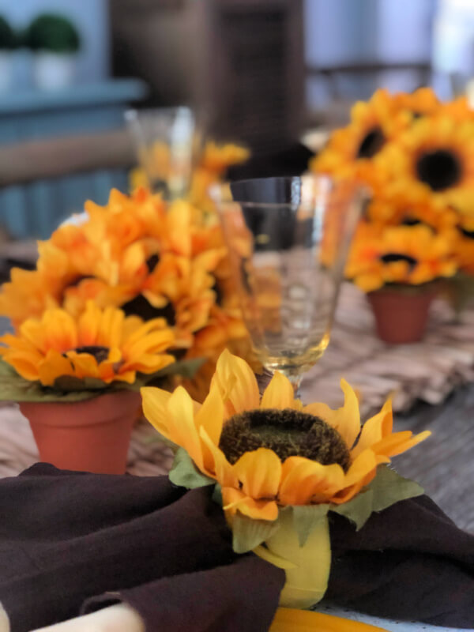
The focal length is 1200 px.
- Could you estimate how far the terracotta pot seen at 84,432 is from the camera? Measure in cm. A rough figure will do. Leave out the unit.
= 63
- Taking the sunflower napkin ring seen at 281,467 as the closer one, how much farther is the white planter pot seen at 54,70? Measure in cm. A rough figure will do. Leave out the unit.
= 206
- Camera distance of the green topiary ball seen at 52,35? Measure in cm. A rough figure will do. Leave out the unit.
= 253
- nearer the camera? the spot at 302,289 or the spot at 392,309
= spot at 302,289
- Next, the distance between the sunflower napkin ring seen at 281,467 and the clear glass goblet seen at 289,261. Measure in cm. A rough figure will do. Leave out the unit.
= 19
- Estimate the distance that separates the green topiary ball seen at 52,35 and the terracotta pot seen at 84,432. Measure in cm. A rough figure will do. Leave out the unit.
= 203
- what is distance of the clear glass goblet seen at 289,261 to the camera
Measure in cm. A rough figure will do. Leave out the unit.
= 65
